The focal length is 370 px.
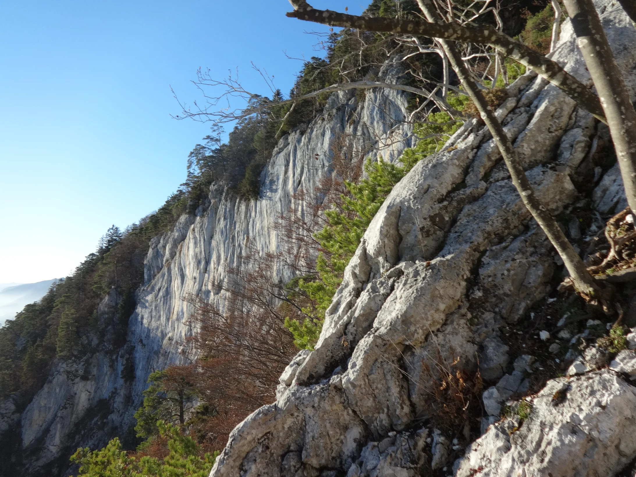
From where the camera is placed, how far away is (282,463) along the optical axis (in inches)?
155

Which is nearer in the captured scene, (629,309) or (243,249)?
(629,309)

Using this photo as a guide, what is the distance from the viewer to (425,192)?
4.77 meters

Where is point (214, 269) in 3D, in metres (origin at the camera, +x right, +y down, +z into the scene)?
(-7.98, 2.42, 28.27)

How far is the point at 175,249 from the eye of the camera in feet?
115

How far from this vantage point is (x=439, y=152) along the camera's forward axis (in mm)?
5160

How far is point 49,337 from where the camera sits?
39312 mm

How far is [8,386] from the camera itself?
1465 inches

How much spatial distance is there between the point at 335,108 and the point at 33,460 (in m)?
39.9

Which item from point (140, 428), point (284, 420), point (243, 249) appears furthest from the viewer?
point (243, 249)

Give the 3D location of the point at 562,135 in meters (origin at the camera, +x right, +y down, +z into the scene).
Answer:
(3.04, -1.29, 4.54)

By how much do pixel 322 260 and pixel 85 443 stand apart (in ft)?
115

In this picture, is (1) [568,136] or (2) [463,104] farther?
(2) [463,104]

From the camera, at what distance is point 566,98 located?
4594mm

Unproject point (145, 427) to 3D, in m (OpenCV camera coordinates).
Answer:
(-8.52, 9.32, 18.02)

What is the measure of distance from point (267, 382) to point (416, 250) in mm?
12470

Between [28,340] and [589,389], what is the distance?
5459 centimetres

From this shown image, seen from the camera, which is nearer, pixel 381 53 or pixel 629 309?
pixel 629 309

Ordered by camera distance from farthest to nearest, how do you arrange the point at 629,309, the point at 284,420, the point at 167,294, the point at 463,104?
the point at 167,294, the point at 463,104, the point at 284,420, the point at 629,309

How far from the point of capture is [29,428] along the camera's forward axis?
114ft

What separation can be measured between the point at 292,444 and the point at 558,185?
4.20 m

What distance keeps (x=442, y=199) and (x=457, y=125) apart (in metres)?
4.10

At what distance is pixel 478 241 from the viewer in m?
4.20
